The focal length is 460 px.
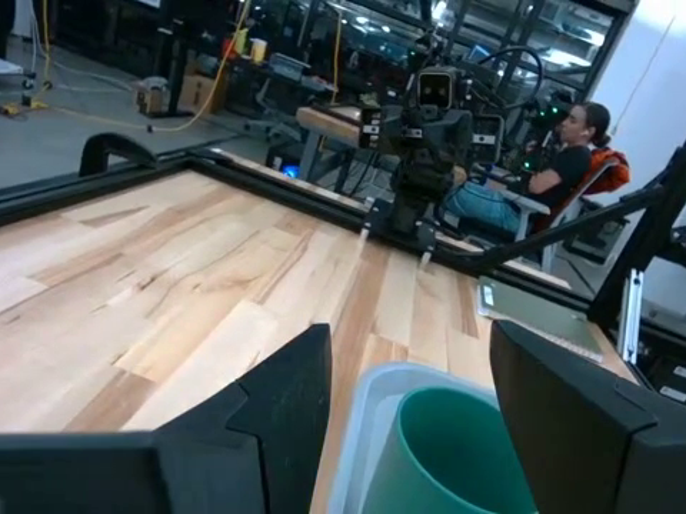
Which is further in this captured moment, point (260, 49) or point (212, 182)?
point (260, 49)

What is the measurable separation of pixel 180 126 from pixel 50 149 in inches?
58.86

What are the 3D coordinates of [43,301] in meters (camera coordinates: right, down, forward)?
(-0.236, 0.036, 0.375)

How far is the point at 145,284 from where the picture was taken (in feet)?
1.445

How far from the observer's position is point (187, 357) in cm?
37.0

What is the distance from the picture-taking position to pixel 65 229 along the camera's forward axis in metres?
0.484

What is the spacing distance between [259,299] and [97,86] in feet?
16.756

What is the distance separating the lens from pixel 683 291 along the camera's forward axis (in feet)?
10.507

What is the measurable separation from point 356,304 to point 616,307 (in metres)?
0.471

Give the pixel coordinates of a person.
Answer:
(570,143)

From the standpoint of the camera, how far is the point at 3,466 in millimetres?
37

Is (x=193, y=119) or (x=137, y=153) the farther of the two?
(x=193, y=119)

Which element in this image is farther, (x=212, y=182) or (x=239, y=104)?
(x=239, y=104)

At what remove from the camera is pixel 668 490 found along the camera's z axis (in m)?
0.050

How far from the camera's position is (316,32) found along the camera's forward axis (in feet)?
13.972

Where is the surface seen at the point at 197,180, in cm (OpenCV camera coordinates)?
(-23.1, -12.2, 75.2)

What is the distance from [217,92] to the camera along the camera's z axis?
4.897 m

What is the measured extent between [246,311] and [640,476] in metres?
0.423
